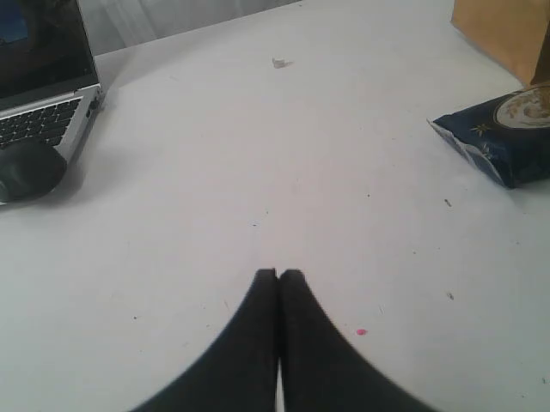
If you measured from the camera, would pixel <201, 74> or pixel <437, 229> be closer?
Pixel <437, 229>.

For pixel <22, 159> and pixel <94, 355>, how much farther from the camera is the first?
12.8 cm.

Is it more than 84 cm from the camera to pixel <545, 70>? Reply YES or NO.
NO.

